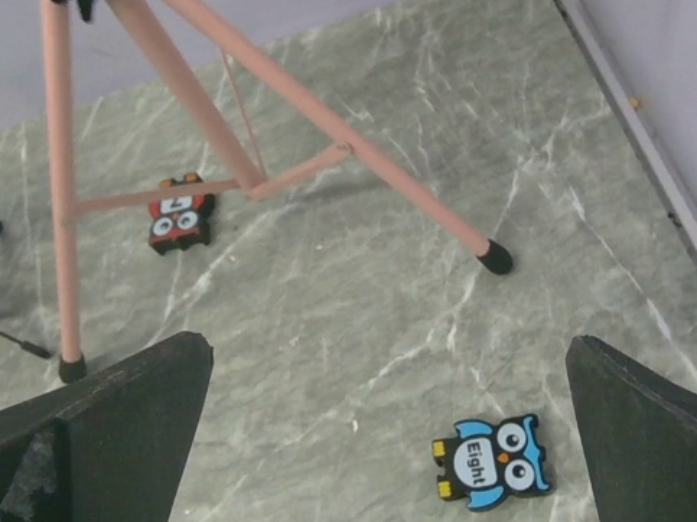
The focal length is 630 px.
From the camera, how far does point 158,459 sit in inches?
4.87

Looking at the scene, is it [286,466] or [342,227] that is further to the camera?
[342,227]

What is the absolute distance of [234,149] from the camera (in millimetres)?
468

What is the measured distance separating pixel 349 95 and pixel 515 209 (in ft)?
0.677

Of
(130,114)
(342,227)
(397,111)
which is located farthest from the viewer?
(130,114)

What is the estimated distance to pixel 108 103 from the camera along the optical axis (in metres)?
0.690

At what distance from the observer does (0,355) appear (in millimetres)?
559

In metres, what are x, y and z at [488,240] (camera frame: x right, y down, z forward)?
(0.101, -0.015, 0.443)

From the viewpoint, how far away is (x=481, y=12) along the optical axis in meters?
0.605

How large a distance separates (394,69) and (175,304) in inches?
11.62

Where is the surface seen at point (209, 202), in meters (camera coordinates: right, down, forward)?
(-0.121, -0.052, 0.568)

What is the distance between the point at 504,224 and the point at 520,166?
57 millimetres

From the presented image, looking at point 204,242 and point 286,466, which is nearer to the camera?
point 286,466

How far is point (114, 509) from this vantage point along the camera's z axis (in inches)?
4.20

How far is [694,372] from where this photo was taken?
387mm

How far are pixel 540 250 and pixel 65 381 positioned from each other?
15.13 inches

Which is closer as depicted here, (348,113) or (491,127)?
(491,127)

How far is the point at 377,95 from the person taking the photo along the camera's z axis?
0.586 meters

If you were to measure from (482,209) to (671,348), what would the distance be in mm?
175

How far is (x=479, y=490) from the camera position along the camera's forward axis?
0.374 metres

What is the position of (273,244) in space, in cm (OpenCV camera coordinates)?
(-6.1, -1.4, 53.5)

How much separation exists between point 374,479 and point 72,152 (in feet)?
0.923

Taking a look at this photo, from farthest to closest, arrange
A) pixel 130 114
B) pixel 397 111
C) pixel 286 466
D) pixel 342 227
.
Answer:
pixel 130 114 → pixel 397 111 → pixel 342 227 → pixel 286 466
